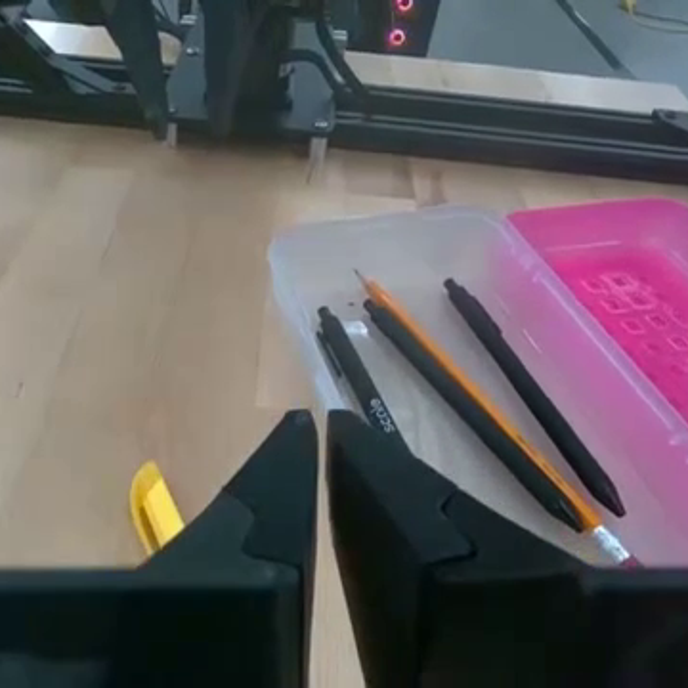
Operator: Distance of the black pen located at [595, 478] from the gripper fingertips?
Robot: 199 mm
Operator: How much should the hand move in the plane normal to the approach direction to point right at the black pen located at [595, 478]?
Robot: 126 mm to the right / 90 mm down
